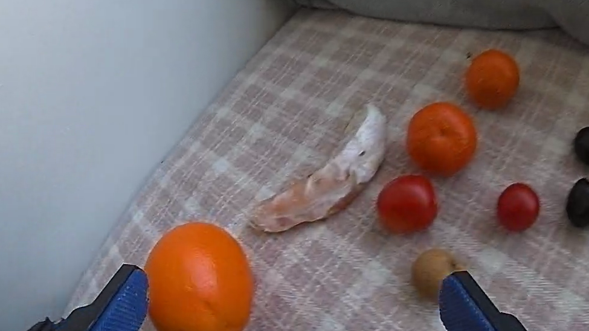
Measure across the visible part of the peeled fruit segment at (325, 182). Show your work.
True size ≈ 8.9 cm
Edge pixels: (271, 232), (385, 129)
Size in the image = √((385 − 271)² + (232 − 129)²) = 154 px
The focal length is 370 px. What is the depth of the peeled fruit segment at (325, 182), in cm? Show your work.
Depth = focal length × true size / size in the image = 370 × 8.9 / 154 = 21.4 cm
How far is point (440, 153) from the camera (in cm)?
17.0
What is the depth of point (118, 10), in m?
0.246
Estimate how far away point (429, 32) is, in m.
0.249
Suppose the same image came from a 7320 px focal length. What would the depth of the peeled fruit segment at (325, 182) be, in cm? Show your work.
Depth = focal length × true size / size in the image = 7320 × 8.9 / 154 = 423.0 cm
